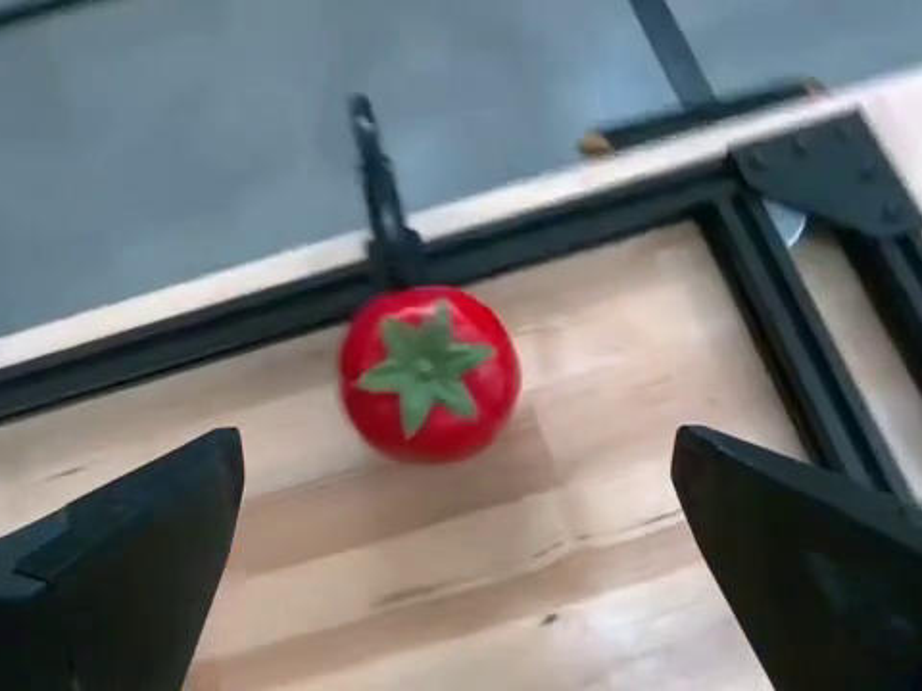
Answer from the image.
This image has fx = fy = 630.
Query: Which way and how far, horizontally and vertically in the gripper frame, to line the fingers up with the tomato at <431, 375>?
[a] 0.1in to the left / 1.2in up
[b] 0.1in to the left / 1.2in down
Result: b
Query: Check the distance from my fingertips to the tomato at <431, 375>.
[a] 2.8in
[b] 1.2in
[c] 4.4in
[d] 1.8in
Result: c
